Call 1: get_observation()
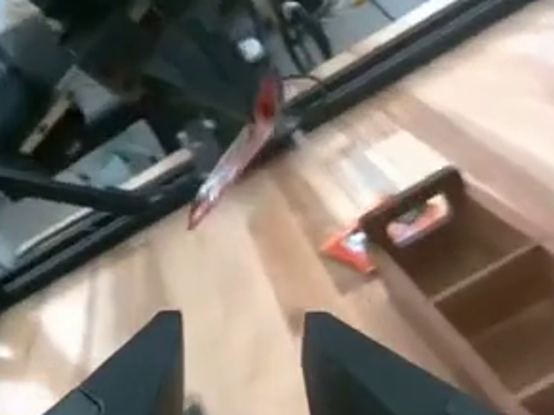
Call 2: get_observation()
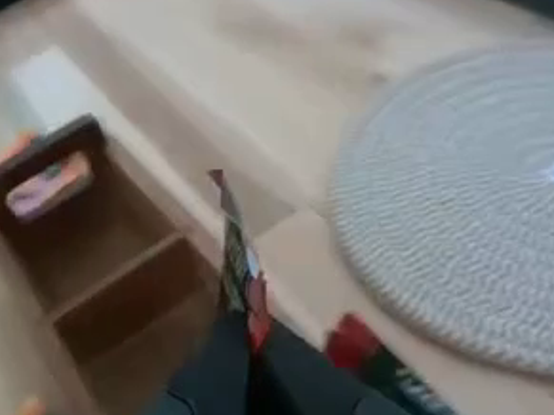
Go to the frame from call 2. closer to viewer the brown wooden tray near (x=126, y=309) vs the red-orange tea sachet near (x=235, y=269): the red-orange tea sachet
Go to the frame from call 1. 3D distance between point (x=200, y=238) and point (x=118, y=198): 13.6 centimetres
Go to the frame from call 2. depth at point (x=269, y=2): 44.6 centimetres
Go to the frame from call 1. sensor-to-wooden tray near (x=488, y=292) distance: 34.2 centimetres
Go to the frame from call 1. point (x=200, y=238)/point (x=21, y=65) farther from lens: point (x=200, y=238)
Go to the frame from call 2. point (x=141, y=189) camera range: 26.5 centimetres
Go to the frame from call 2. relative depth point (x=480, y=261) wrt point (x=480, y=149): -4.3 centimetres
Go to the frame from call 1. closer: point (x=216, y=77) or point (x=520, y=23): point (x=216, y=77)
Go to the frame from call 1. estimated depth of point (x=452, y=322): 34.4 centimetres
